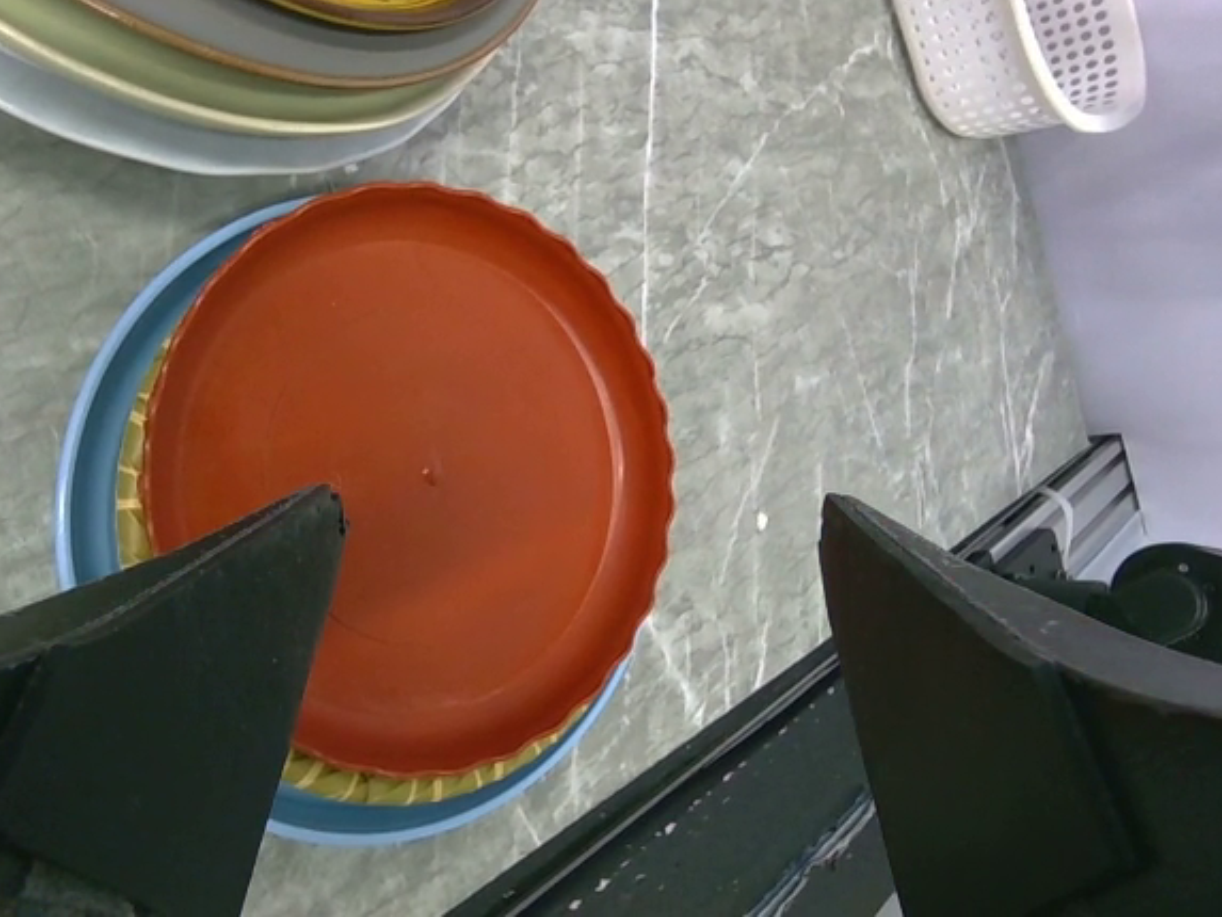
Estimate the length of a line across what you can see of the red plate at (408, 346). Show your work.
Actual size ≈ 17.1 cm
Edges: (255, 237), (584, 702)
Apparent size = √((584 - 255)² + (702 - 237)²) = 570 px
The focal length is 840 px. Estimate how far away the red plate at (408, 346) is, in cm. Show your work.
Depth = focal length × actual size / apparent size = 840 × 17.1 / 570 = 25.2 cm
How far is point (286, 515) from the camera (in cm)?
12.7
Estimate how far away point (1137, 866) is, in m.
0.063
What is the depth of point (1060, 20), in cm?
65.6
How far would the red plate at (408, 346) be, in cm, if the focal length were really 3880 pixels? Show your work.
Depth = focal length × actual size / apparent size = 3880 × 17.1 / 570 = 116.4 cm
